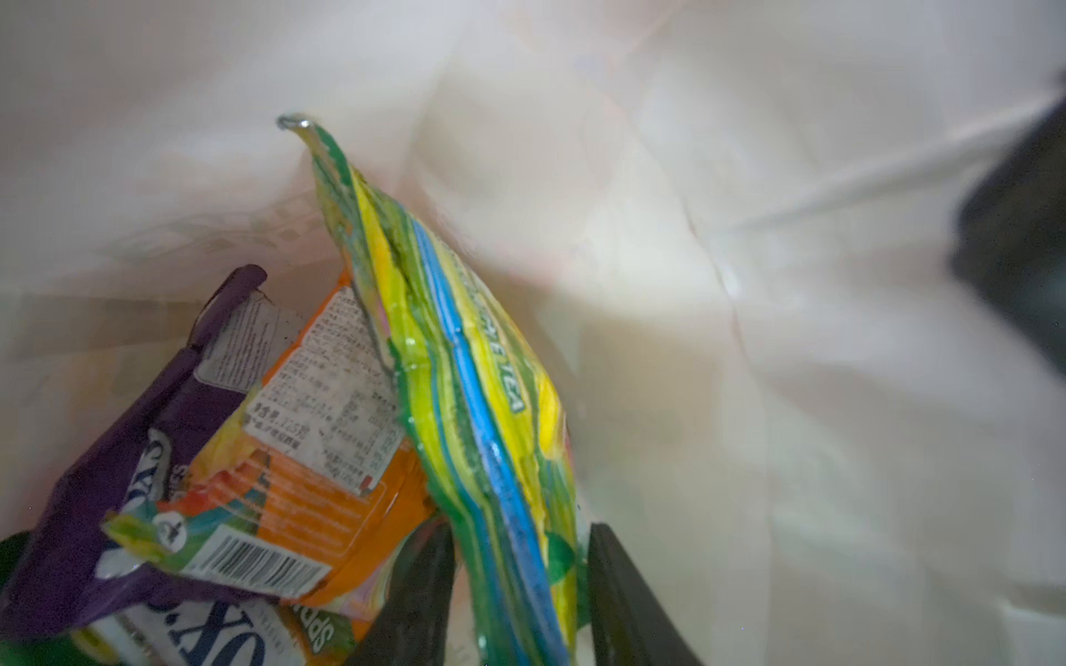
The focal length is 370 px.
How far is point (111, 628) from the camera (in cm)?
11.2
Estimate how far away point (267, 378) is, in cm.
12.6
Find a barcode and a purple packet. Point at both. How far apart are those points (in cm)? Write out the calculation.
Barcode: at (258, 562), depth: about 11.3 cm
Purple packet: at (86, 490), depth: about 11.5 cm
Offset in the image plane: about 5.8 cm
Depth offset = 11.5 - 11.3 = 0.2 cm
Straight-line distance = sqrt(offset in the image plane^2 + depth offset^2) = sqrt(5.8^2 + 0.2^2) = 5.8 cm
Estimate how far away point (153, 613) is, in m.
0.121
